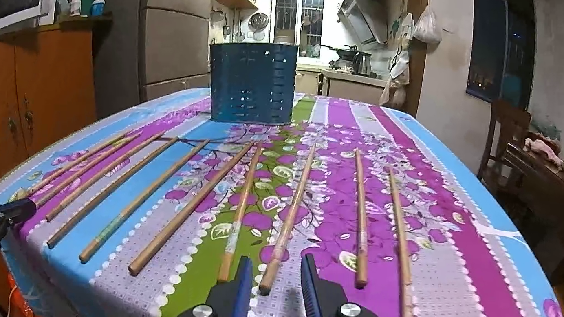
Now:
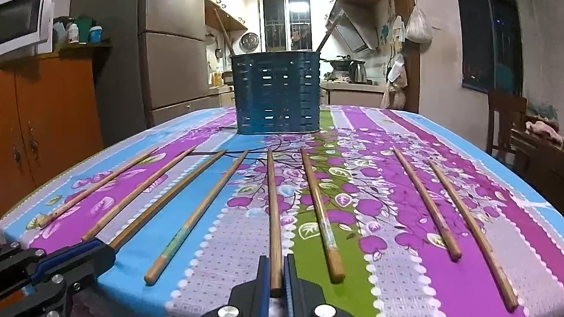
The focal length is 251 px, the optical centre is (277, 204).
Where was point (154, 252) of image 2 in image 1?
[94, 234]
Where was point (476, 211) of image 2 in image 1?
[417, 233]
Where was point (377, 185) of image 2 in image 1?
[314, 190]
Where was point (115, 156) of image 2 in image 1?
[96, 134]
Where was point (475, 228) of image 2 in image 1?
[402, 254]
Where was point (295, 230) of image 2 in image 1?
[208, 229]
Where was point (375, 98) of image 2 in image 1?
[374, 92]
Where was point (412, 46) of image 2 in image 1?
[419, 45]
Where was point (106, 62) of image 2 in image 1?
[107, 35]
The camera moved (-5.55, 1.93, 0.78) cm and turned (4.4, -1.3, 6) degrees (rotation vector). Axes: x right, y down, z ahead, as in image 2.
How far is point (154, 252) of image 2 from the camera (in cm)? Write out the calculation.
Match in image 1: (94, 234)
Lens distortion: too large to triangulate
Depth by eye: about 15.2 cm
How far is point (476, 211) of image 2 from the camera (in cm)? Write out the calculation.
Match in image 1: (417, 233)
Lens distortion: too large to triangulate
Depth by eye: about 17.4 cm
